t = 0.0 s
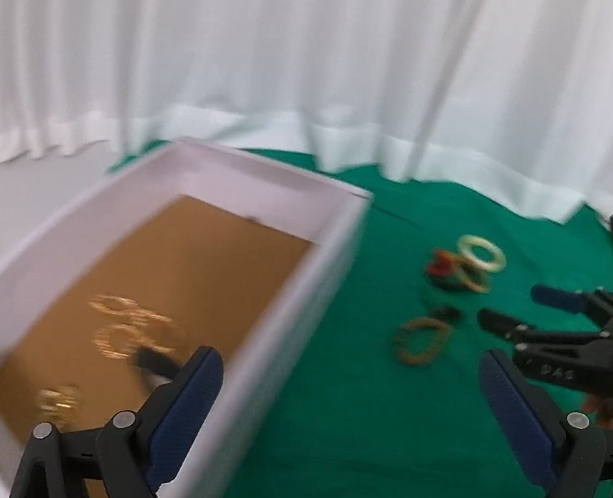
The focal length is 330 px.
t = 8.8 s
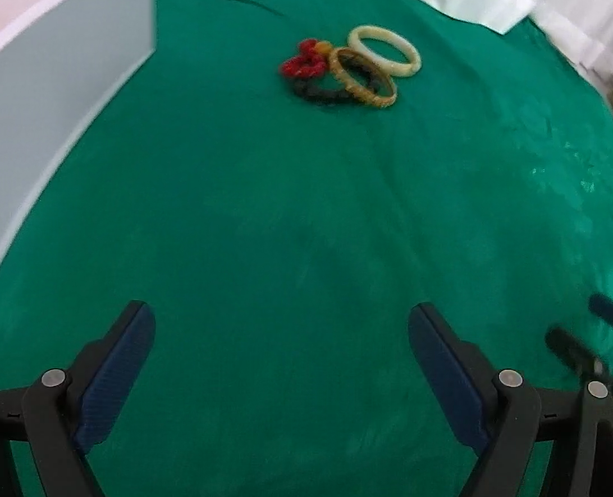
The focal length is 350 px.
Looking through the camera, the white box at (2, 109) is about 9.9 centimeters away.
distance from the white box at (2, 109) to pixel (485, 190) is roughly 33.1 centimeters
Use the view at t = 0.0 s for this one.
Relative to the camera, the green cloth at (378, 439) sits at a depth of 27.2 centimeters.
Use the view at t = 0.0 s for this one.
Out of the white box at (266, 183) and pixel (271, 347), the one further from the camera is the white box at (266, 183).
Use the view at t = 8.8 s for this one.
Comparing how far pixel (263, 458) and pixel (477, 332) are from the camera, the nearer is pixel (263, 458).
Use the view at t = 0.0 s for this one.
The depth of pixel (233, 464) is 23.7 centimeters.
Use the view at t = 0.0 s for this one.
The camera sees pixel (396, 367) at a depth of 33.7 centimeters.
